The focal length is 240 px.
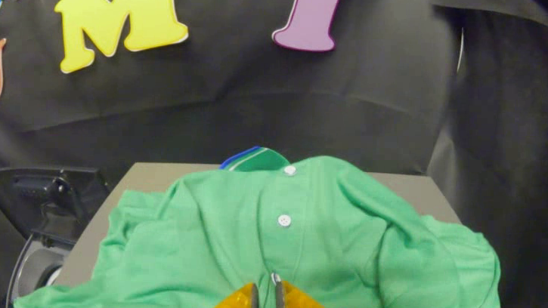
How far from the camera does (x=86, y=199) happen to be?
0.302 metres

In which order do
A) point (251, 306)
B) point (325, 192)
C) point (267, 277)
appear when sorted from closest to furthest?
point (251, 306) → point (267, 277) → point (325, 192)

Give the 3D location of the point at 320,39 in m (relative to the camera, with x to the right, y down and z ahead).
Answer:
(0.099, -0.295, 0.474)

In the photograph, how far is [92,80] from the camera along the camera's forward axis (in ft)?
1.530

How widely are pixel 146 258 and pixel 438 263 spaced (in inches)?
7.34

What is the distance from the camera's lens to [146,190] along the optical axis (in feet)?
0.757

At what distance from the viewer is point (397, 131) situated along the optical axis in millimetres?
545

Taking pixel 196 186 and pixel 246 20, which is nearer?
pixel 196 186

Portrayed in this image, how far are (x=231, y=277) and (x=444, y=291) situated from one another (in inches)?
5.06

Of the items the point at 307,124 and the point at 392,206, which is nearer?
the point at 392,206

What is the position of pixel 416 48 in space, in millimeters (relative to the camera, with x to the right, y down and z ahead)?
(320, -296, 433)

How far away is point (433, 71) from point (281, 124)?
0.408 m

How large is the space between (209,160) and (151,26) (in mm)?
432

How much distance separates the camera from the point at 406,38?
429 millimetres

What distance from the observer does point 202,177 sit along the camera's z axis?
0.183 m

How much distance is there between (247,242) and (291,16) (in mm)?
510

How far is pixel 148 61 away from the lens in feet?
1.549

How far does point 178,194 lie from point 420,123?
0.567 metres

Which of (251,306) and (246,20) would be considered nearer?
(251,306)

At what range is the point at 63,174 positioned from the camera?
10.38 inches

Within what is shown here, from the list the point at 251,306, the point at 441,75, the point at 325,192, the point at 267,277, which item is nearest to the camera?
the point at 251,306

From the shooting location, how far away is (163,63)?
1.582 feet

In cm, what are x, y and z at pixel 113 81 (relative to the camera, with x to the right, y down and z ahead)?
(-39.2, -23.0, 48.3)
